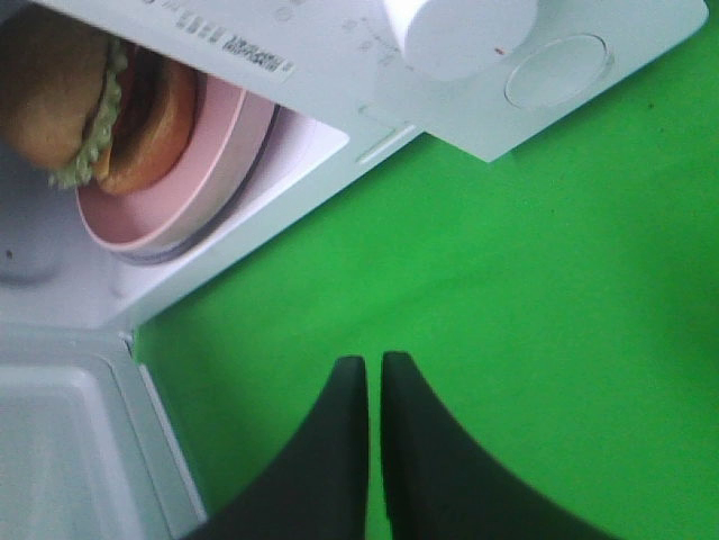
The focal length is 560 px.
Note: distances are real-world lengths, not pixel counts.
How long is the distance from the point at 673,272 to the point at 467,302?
0.271ft

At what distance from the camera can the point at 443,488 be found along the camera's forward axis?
0.071 metres

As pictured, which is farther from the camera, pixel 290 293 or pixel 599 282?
pixel 290 293

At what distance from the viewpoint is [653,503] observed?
0.188 m

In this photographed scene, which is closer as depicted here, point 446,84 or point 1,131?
point 446,84

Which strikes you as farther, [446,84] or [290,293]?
[290,293]

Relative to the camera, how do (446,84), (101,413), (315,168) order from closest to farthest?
(446,84)
(315,168)
(101,413)

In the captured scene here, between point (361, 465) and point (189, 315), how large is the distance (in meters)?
0.360

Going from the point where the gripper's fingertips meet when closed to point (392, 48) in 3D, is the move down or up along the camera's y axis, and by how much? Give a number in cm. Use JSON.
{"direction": "up", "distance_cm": 8.9}

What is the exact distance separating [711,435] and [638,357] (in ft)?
0.104

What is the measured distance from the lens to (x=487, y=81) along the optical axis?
0.186 meters

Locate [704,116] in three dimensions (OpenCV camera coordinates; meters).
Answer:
(0.119, -0.046, 0.195)

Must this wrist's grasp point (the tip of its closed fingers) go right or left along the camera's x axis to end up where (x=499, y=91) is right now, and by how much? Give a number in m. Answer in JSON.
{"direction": "right", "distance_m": 0.047}

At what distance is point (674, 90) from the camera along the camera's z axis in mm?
203

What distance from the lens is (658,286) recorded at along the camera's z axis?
19.8 cm

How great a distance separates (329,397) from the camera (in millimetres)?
96

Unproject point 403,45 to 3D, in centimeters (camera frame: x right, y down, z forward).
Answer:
(1.1, -5.1, 14.1)

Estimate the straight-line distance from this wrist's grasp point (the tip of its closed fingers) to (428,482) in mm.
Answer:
48

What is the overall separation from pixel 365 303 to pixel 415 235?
0.045 metres

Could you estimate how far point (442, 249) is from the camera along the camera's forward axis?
265mm

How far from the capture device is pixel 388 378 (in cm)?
10.7

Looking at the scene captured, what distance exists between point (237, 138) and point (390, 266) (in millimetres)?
98

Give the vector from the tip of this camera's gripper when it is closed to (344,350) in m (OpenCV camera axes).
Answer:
(-0.008, 0.022, 0.178)

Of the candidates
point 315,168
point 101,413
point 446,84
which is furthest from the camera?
point 101,413

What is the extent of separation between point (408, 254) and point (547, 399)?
0.095 m

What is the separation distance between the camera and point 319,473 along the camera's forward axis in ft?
0.238

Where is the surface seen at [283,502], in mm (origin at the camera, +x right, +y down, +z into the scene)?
(-9, 29, 65)
